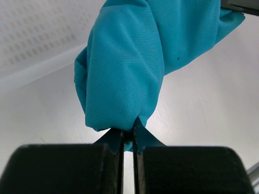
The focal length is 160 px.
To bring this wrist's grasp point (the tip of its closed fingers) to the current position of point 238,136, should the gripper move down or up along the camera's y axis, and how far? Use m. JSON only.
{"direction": "down", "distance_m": 0.089}

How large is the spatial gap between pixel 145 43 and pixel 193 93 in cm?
28.0

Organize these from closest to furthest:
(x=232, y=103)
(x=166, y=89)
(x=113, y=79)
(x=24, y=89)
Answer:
(x=113, y=79) < (x=24, y=89) < (x=166, y=89) < (x=232, y=103)

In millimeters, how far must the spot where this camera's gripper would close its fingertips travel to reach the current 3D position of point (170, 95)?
214

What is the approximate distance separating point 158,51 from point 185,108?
0.860ft

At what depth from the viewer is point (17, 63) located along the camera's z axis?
9.85 inches

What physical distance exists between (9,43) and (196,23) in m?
0.269

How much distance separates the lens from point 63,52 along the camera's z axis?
0.269 m

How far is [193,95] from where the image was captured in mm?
361

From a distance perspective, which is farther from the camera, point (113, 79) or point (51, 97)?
point (51, 97)

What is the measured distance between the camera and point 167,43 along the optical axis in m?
0.135

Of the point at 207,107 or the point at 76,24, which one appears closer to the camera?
the point at 76,24

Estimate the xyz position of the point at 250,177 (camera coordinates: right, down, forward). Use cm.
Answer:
(34.9, 23.5, 44.4)

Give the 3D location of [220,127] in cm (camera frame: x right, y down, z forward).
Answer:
(22.8, 8.0, 39.1)

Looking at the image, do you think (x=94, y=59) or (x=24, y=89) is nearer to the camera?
(x=94, y=59)

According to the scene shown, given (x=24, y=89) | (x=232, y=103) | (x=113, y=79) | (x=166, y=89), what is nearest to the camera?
(x=113, y=79)

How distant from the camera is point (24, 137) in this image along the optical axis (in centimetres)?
25.7

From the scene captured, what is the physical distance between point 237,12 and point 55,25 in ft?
0.841

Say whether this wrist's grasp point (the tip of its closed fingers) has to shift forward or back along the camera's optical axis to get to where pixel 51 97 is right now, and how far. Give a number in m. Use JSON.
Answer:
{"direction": "forward", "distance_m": 0.118}

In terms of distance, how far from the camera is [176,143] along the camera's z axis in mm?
351

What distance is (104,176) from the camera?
1.44 inches

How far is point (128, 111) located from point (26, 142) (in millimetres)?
238

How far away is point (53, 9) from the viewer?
0.260 meters

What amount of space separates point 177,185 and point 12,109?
11.61 inches

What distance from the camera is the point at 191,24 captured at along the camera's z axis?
13.4 cm

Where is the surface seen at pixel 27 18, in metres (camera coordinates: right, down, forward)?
(-0.161, -0.123, 0.249)

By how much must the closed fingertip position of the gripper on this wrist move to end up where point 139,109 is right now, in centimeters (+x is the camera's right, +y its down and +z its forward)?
(0.8, -0.8, -3.7)
